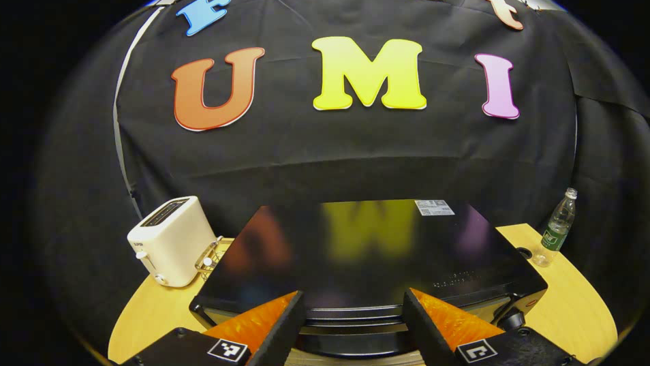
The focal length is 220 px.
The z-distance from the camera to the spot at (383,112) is 0.540 m.
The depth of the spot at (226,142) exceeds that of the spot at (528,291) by 0.468 m.
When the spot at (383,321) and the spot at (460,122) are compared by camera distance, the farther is the spot at (460,122).
